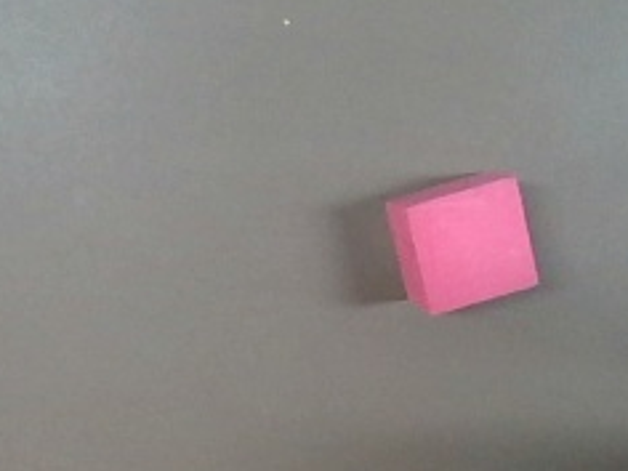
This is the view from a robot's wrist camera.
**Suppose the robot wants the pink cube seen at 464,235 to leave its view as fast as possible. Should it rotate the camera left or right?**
left

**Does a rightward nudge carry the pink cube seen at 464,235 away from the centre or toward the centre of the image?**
away from the centre

